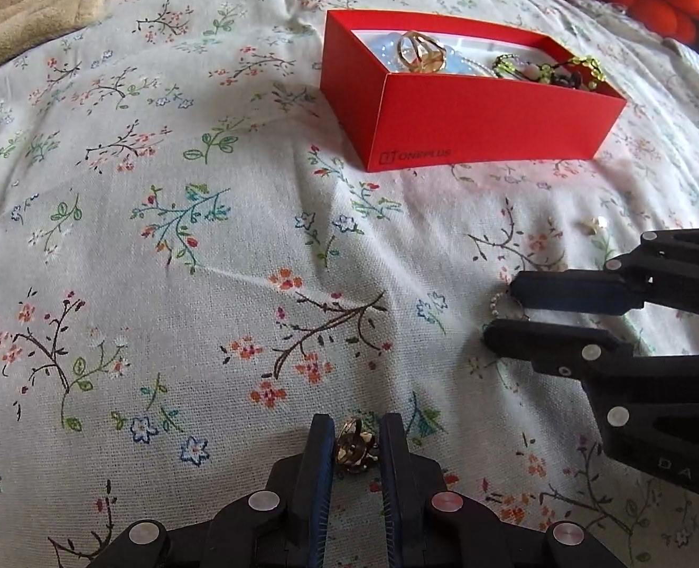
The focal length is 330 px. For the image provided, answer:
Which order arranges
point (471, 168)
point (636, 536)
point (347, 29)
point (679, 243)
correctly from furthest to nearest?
point (471, 168) > point (347, 29) > point (679, 243) > point (636, 536)

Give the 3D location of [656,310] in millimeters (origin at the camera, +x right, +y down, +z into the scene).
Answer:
(170, 11, 166)

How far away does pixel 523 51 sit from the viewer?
0.771 feet

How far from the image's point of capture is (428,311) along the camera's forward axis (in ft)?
0.483

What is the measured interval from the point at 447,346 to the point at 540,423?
47 millimetres

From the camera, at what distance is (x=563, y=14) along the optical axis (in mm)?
378

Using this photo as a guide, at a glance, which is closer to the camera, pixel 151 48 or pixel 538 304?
pixel 538 304

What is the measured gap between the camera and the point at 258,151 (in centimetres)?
18.2

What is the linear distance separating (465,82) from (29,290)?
0.733ft

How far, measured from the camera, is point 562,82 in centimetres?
21.1

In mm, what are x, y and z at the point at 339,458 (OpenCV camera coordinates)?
(-3, 53, 110)

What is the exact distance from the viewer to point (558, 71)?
227mm

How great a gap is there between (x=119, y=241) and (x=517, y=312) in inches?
6.93

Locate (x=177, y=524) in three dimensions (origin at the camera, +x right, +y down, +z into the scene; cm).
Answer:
(-5.3, 7.1, 9.3)

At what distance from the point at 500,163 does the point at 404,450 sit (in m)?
0.182

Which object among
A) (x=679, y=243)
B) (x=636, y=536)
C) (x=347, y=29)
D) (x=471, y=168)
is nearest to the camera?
(x=636, y=536)

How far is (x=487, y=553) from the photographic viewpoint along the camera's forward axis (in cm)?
5.7

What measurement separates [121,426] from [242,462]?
4.4 cm

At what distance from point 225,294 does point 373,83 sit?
0.113 meters

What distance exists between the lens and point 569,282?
142 mm

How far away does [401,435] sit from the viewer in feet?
0.335

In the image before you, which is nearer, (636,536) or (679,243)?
(636,536)
